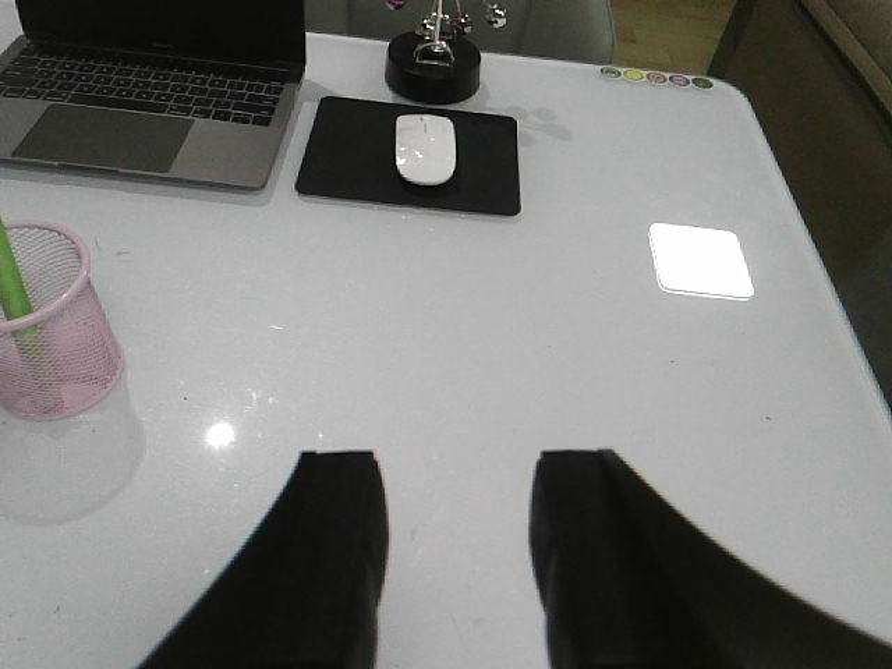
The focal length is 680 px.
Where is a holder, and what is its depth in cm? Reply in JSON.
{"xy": [49, 328], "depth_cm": 39.7}
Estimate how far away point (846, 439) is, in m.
0.504
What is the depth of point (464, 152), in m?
0.686
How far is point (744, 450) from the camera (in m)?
0.489
